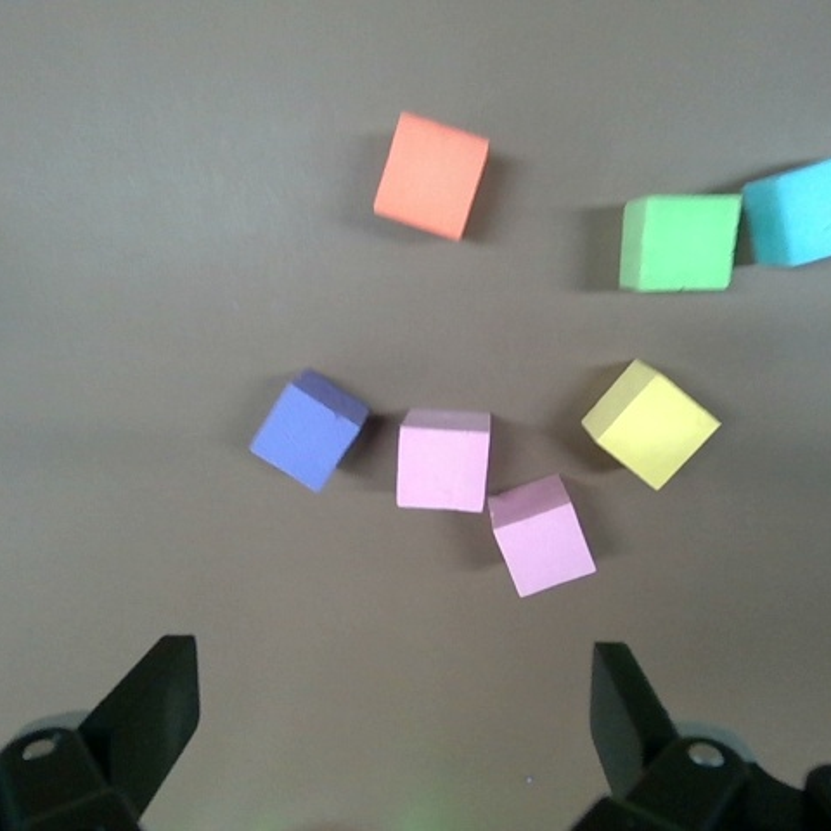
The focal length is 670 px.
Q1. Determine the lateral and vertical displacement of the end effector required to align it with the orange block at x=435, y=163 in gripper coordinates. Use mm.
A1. right by 8, then up by 205

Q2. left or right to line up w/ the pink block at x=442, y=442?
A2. right

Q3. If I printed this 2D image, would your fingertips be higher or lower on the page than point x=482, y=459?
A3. lower

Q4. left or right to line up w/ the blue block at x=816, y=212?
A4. right

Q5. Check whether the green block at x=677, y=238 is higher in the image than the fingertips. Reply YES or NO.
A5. YES

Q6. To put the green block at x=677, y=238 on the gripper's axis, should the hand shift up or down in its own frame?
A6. up

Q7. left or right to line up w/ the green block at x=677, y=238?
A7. right

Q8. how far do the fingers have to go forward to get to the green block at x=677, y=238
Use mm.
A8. 288

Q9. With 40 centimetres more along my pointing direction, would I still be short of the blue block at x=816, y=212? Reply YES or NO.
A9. NO

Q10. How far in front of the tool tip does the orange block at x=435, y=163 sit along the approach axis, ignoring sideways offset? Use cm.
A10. 28.6

